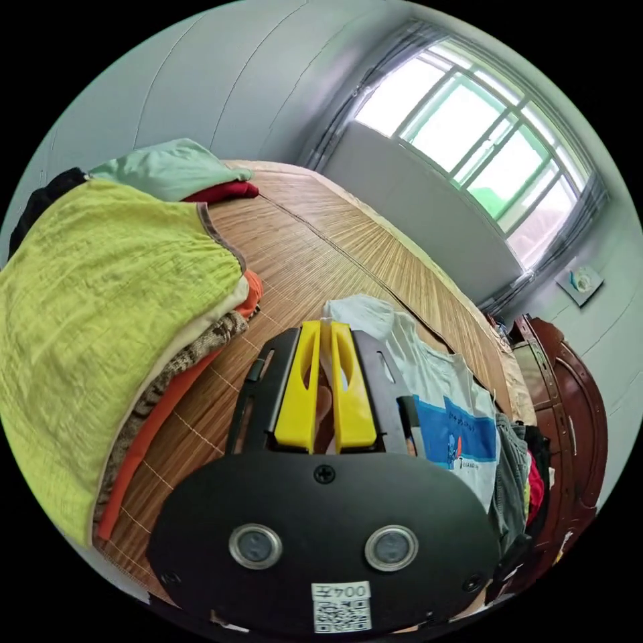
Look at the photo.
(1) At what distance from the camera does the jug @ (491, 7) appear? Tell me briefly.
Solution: There isn't a jug in this view.
